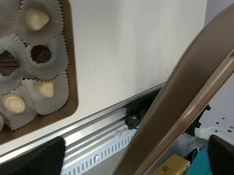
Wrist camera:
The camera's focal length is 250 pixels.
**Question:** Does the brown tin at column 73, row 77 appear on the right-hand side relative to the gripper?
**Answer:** No.

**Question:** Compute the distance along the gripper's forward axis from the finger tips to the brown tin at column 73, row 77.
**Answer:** 19.9 centimetres.

